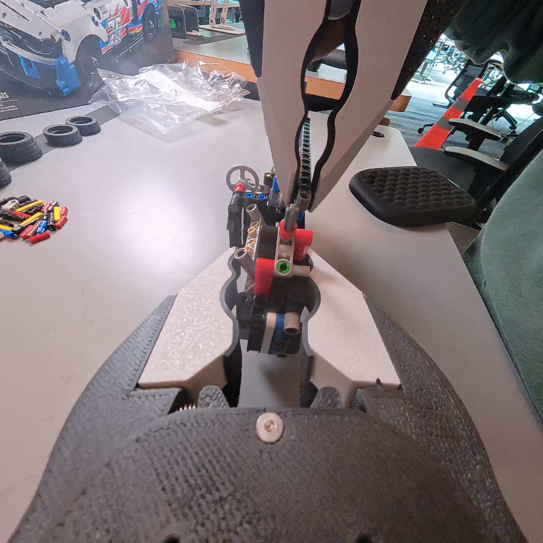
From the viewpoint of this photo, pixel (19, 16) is 32.8 cm away.
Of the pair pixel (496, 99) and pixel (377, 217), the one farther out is pixel (496, 99).
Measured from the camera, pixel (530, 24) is 19.1 cm away.
